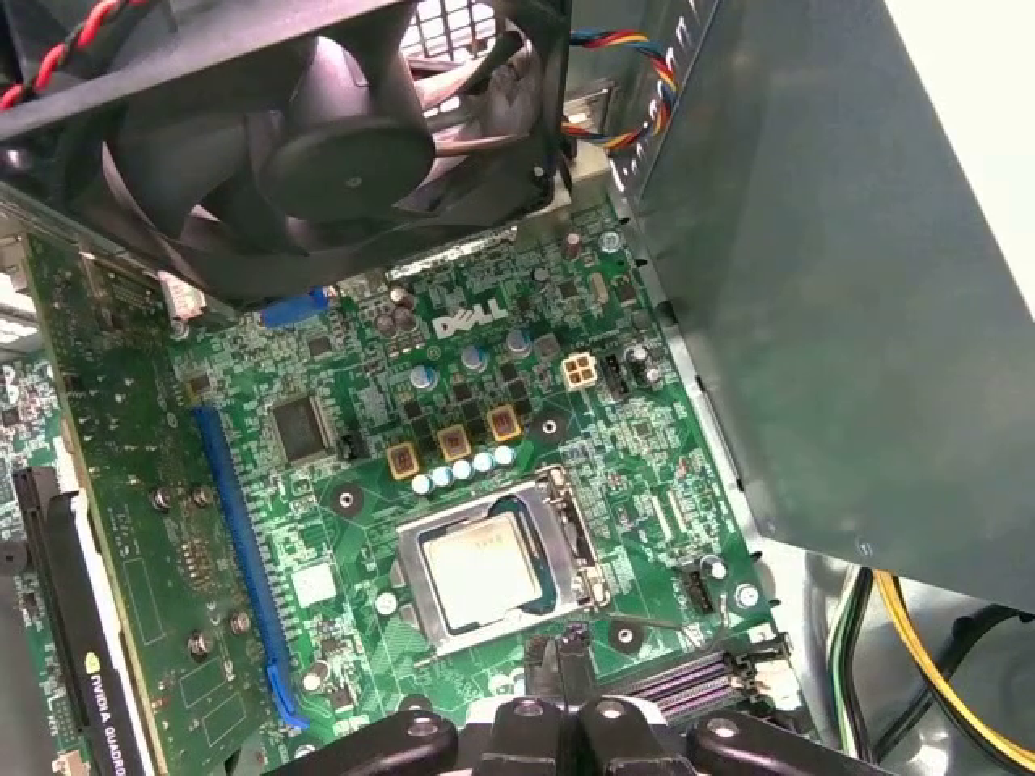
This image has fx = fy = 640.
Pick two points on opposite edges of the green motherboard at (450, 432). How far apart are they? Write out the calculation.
Real size ≈ 18.0 cm
Edge pixels: (92, 517), (679, 378)
Apparent size = √((679 - 92)² + (517 - 378)²) = 603 px
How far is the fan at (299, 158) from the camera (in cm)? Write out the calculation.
Real size ≈ 9.4 cm
Edge pixels: (99, 229), (564, 65)
Apparent size = √((564 - 99)² + (229 - 65)²) = 493 px
Depth = focal length · real size / apparent size = 640 · 9.4 / 493 = 12.2 cm
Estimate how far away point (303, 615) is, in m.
0.219
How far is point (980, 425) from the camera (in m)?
0.101
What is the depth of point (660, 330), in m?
0.229
